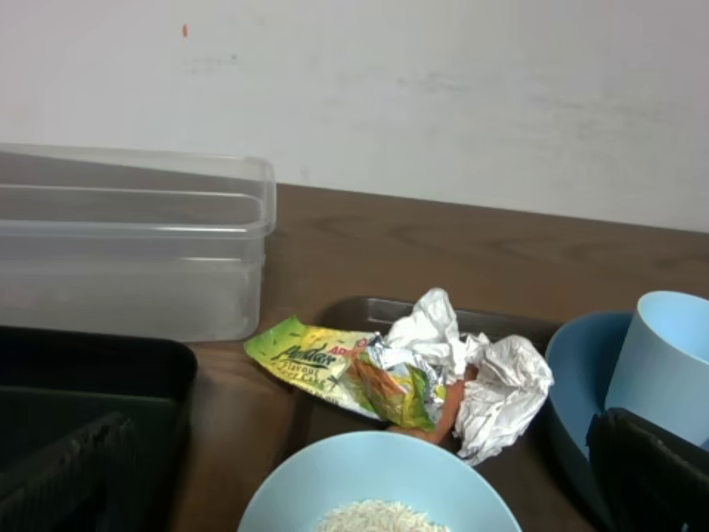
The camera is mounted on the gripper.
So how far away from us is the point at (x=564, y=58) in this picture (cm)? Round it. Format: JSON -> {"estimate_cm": 52}
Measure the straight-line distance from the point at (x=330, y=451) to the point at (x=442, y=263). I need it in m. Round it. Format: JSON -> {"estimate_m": 0.28}
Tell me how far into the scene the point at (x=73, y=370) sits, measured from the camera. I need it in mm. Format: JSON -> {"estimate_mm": 291}
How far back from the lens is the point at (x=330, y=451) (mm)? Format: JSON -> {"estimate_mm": 232}
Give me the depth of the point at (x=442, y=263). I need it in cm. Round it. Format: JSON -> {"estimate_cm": 48}
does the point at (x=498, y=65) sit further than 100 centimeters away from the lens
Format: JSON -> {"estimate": false}
